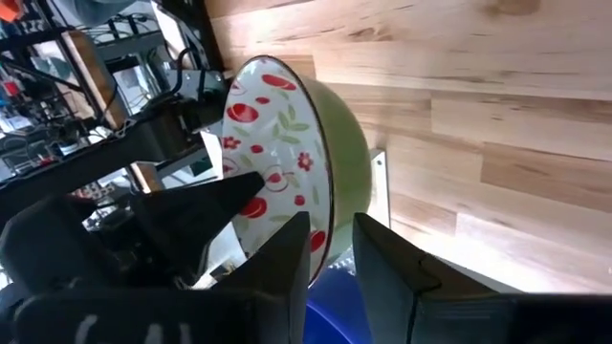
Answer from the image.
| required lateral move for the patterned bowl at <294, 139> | Left |
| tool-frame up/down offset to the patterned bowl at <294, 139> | Up by 1 centimeter |
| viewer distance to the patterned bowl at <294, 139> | 20 centimeters |
